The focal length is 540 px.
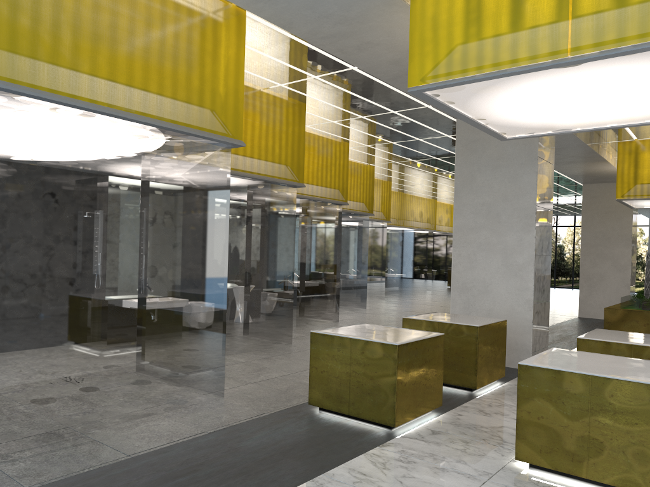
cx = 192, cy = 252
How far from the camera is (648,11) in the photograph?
4.66m

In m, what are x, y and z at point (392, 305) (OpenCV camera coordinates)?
(8.82, 2.41, 24.02)

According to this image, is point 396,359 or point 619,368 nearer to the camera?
point 619,368

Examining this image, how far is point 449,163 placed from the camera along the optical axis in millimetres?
21166

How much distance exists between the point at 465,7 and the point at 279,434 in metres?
5.28

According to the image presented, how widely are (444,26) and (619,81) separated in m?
1.84

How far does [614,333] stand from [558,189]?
2352 cm

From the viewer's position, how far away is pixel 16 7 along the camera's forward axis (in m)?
5.68

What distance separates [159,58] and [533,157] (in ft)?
27.6

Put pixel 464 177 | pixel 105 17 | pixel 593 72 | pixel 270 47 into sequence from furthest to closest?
pixel 464 177
pixel 270 47
pixel 105 17
pixel 593 72

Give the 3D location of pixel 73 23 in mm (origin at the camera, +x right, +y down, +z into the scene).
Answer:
(-1356, -2595, 6160)

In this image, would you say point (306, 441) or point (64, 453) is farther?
point (306, 441)

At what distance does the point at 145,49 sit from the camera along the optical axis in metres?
6.90

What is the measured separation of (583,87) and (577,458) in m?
3.89

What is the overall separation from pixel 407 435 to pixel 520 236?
6559 millimetres

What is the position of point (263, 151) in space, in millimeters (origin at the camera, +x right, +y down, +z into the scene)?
(1582, -2236, 12116)

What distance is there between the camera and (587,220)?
855 inches

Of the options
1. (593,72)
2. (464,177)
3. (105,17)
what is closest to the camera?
(593,72)

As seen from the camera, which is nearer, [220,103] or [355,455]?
[355,455]

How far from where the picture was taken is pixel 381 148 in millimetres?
18453

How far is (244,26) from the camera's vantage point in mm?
8240

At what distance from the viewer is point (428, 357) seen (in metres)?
7.49

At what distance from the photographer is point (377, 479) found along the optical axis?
215 inches
